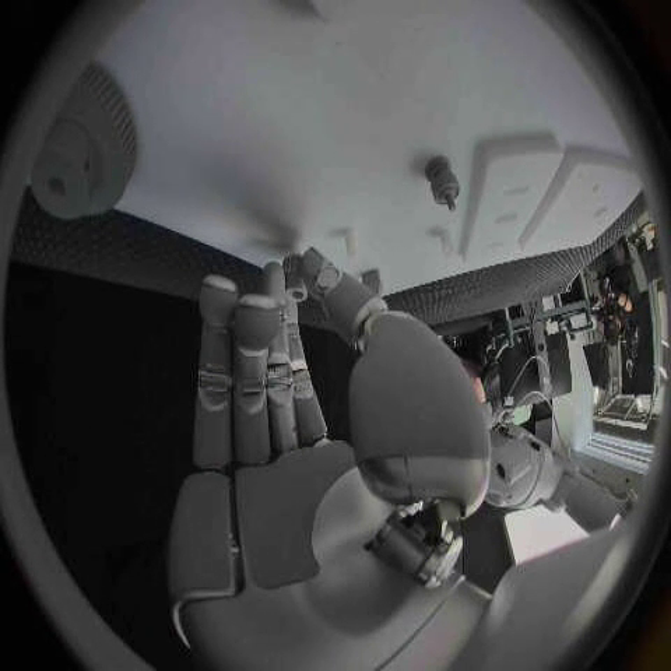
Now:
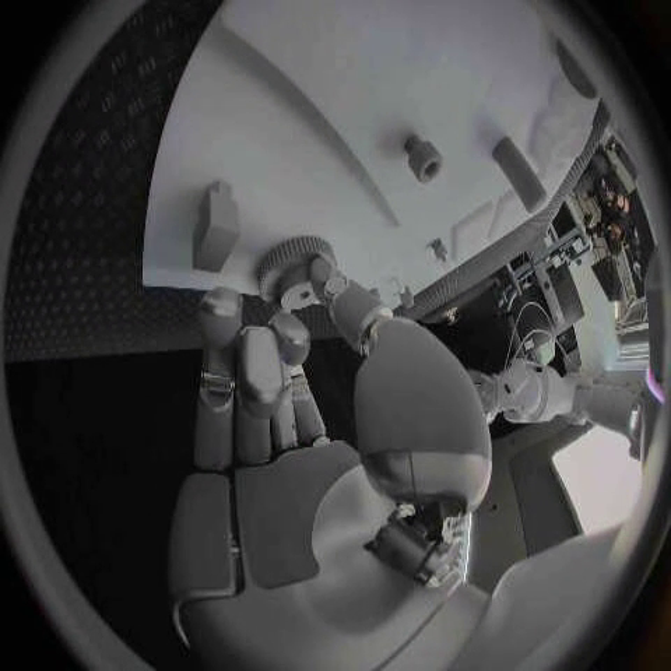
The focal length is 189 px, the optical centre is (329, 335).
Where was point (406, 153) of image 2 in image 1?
moved
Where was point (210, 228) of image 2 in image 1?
moved
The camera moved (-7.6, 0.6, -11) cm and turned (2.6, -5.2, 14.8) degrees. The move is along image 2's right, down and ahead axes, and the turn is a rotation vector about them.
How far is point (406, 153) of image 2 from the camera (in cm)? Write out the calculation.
Match in image 1: it moved, so can't triangulate
Depth by eye ≈ 7.0 cm
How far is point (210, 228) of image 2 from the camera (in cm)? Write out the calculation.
Match in image 1: it moved, so can't triangulate
Depth by eye ≈ 5.3 cm
